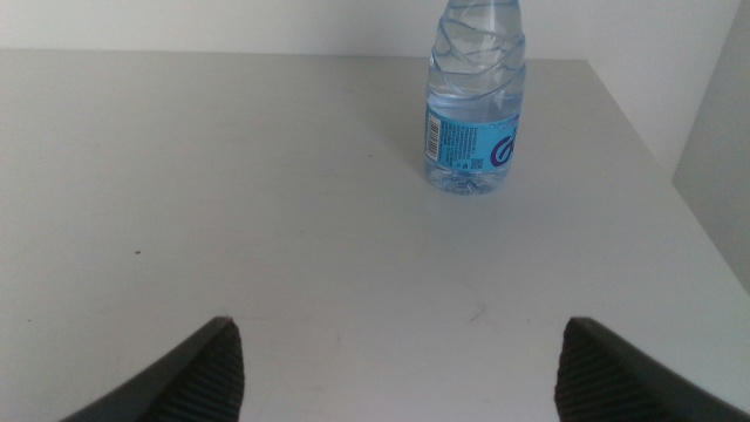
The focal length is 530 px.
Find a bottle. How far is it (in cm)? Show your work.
Pixel: (477, 66)
Opposite edges: (426, 94), (521, 98)
Size in the image = √((521 - 426)² + (98 - 94)²) = 95 px
Physical size ≈ 6.3 cm
Depth = focal length × physical size / size in the image = 530 × 6.3 / 95 = 35.1 cm
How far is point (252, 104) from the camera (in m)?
0.52
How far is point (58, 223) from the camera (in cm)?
36.7
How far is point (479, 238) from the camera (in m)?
0.36
